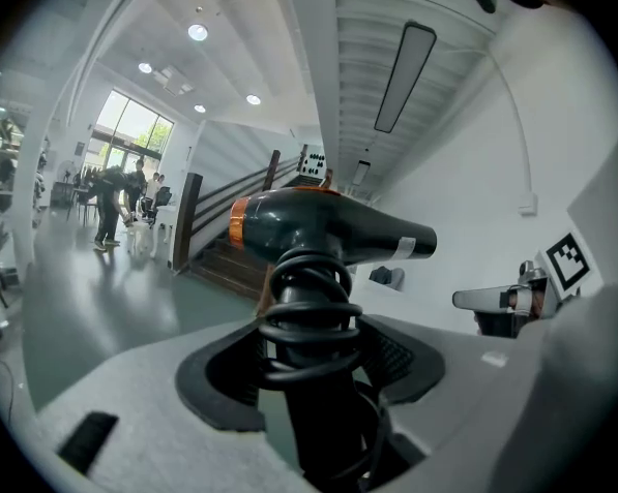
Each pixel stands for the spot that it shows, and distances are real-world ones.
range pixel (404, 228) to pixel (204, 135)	2.40 meters
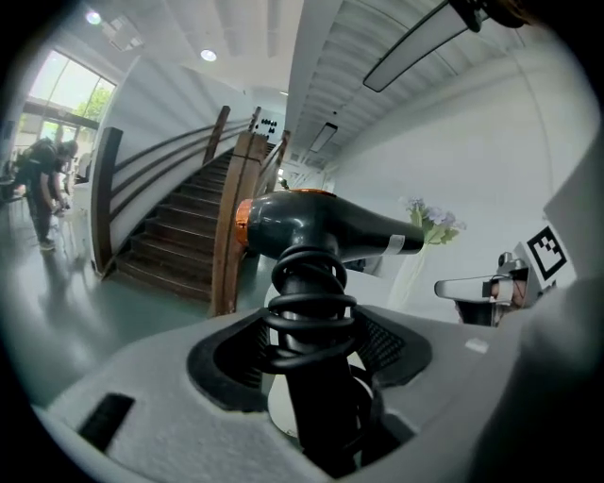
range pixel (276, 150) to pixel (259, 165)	1.25 meters
